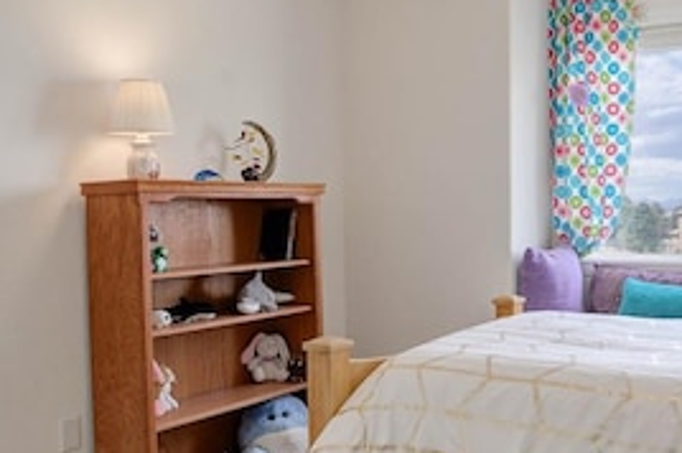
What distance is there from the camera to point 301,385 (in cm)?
344

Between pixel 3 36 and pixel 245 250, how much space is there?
1259 mm

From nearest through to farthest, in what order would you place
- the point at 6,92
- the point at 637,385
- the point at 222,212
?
the point at 637,385 → the point at 6,92 → the point at 222,212

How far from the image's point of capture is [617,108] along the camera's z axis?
144 inches

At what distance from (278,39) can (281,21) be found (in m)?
0.10

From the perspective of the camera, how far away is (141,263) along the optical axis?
2848 mm

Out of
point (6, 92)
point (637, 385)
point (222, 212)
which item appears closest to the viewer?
point (637, 385)

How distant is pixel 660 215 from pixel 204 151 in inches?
89.4

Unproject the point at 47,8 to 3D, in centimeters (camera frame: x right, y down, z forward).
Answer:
(-101, -80, 300)

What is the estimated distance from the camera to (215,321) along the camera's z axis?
3.11 metres

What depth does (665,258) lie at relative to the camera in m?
3.51

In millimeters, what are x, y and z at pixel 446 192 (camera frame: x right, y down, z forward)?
(571, -183, 3821)

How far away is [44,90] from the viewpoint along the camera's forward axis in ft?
9.87

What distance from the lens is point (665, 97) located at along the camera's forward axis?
3621 mm

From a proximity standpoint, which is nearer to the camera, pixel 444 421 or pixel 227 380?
pixel 444 421

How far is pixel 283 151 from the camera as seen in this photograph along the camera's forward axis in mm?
3883

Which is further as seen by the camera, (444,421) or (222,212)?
(222,212)

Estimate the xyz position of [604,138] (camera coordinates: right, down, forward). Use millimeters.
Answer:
(1398, -470, 3681)

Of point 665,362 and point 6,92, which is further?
point 6,92

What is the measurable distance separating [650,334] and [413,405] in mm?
872

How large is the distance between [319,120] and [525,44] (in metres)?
1.17

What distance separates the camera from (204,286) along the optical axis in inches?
134

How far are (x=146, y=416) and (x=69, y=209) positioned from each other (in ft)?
2.69
